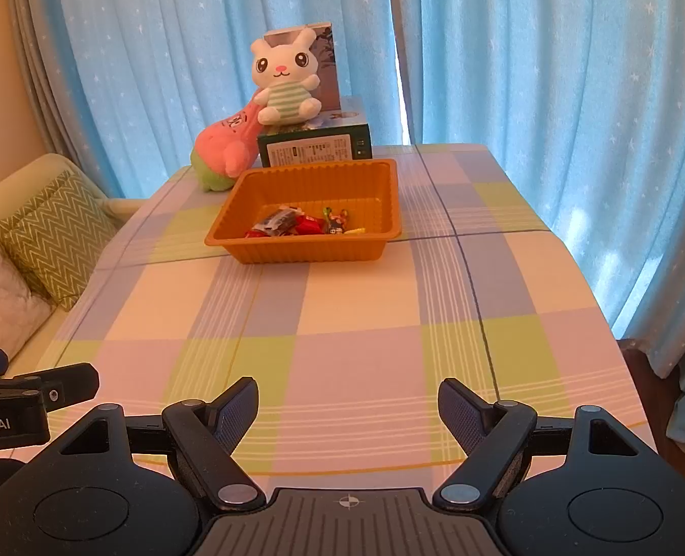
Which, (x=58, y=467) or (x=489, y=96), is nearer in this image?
(x=58, y=467)

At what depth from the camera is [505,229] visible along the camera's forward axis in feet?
1.829

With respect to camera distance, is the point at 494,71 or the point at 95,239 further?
the point at 95,239

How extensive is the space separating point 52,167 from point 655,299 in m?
2.259

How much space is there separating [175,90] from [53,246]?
0.658m

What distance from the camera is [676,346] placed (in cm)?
94.4

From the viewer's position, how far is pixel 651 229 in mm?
774

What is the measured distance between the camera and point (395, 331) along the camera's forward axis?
1.416 feet

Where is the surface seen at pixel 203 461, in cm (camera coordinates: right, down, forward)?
(-2.7, 3.5, 6.4)

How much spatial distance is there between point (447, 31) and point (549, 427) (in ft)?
3.095

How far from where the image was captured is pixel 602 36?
58.7cm

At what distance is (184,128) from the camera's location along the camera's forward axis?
1103mm

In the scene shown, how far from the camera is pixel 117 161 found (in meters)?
1.299

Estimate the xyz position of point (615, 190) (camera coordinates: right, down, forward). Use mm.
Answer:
(719, -240, 800)

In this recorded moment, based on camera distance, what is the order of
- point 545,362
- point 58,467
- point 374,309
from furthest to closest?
point 374,309
point 545,362
point 58,467

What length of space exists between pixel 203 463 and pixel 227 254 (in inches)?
21.86

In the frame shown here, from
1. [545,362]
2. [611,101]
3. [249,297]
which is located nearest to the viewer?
[545,362]

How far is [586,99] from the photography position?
70.0 cm

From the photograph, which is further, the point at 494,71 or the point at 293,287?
the point at 494,71

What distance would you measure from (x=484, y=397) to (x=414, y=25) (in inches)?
30.43

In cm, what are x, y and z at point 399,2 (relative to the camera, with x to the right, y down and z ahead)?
(12.0, -60.9, 67.0)

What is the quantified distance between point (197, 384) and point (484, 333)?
1.095ft

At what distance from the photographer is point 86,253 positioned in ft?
3.631
